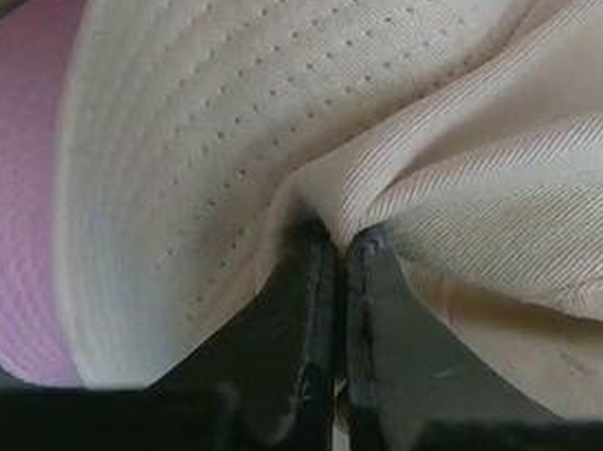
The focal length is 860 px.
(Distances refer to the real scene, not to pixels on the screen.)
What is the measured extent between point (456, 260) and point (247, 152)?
40 mm

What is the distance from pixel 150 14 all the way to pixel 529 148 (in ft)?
0.228

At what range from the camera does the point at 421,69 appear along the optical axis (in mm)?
143

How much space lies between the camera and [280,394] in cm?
7.9

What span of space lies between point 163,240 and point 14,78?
0.210ft

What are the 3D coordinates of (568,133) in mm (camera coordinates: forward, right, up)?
(140, 44, 15)

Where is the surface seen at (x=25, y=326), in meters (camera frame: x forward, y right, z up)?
(0.198, -0.062, -0.022)

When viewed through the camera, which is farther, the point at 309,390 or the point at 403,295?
the point at 403,295

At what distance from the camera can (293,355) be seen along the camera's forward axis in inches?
3.57

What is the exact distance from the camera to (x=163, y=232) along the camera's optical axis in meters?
0.162

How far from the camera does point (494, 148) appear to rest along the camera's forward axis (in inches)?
5.45

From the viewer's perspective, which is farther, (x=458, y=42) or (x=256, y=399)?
(x=458, y=42)

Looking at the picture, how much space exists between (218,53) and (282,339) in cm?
6.8

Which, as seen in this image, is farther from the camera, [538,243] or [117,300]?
[117,300]

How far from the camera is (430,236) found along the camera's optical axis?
14.1 centimetres

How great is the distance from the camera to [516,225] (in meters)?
0.144

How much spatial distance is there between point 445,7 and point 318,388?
8.2 centimetres

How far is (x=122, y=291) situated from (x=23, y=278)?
0.110ft

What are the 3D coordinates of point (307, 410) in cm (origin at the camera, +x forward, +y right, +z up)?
(7.5, 0.1, -1.6)

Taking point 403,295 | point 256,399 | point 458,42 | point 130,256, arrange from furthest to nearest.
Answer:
point 130,256 → point 458,42 → point 403,295 → point 256,399

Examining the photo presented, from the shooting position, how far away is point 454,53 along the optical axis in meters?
0.144

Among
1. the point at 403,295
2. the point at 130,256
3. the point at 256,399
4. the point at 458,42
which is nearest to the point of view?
the point at 256,399

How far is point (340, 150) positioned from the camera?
0.448 feet
